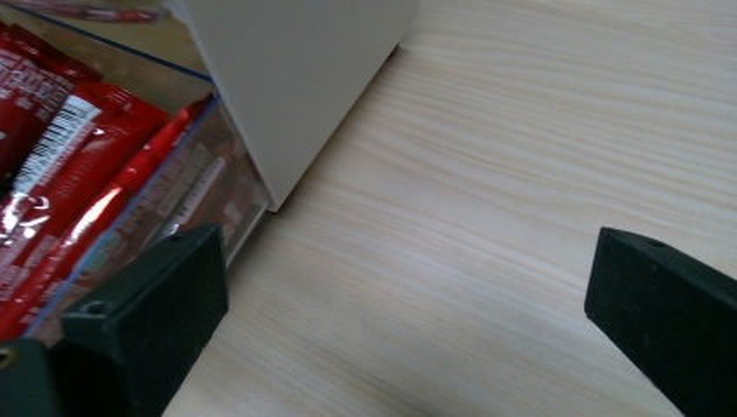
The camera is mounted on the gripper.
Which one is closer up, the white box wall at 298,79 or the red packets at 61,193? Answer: The red packets is the nearer one.
